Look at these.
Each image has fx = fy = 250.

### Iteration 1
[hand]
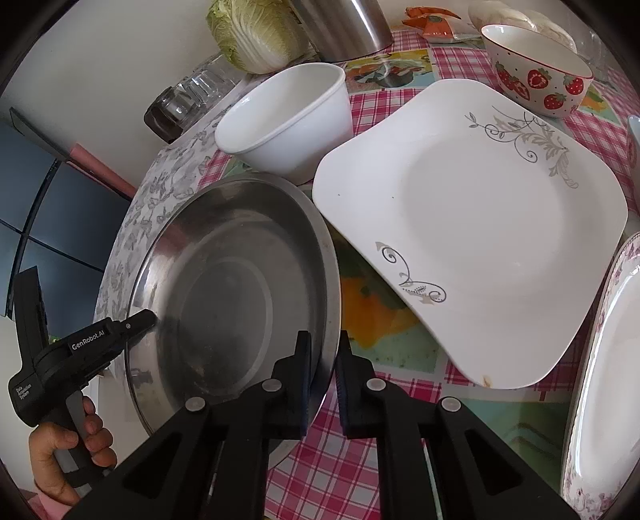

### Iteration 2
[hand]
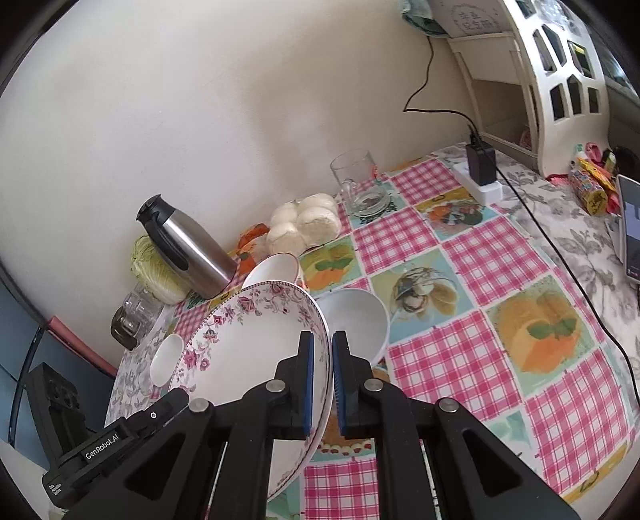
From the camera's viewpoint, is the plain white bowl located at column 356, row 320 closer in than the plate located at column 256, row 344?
No
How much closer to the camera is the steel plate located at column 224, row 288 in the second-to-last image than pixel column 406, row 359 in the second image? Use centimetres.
6.6 centimetres
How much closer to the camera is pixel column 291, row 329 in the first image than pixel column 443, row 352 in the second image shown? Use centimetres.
8.8 centimetres
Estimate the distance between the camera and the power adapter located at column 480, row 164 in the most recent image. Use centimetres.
Roughly 29.5 centimetres
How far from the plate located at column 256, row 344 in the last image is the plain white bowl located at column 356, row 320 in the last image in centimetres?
Roughly 13.9 centimetres
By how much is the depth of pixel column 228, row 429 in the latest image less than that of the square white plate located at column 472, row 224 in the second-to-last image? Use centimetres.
5.7 centimetres
